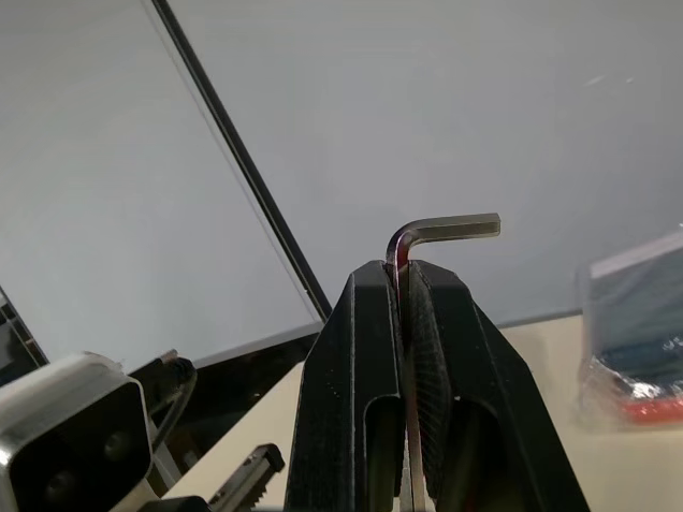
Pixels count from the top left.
Which one's further back, the point at [637, 419] or the loose hex key @ [445, 227]?
Answer:
The point at [637, 419] is more distant.
I'm trying to figure out if the point at [188, 123] or the point at [35, 427] is closer to the camera. Which?
Answer:
The point at [35, 427] is closest.
Measure the loose hex key @ [445, 227] to the point at [637, 419], straight line.
Answer:
approx 34.1 centimetres
The point at [206, 116] — depth?
Answer:
Looks like 90.5 centimetres.
Report the depth value at the point at [240, 176].
Answer:
Close to 93.2 centimetres.
camera to the point at [121, 445] distance pls
Answer:
It's roughly 13.0 centimetres from the lens.
